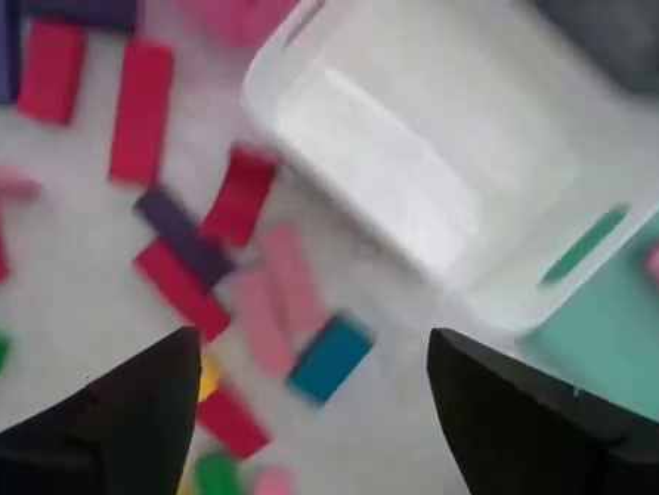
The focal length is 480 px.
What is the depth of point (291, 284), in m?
0.314
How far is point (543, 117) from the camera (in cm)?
30.0
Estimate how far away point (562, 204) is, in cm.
30.3
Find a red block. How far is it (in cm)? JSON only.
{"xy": [138, 126], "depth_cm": 30.6}
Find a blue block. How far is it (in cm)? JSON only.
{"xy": [342, 345], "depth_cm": 31.9}
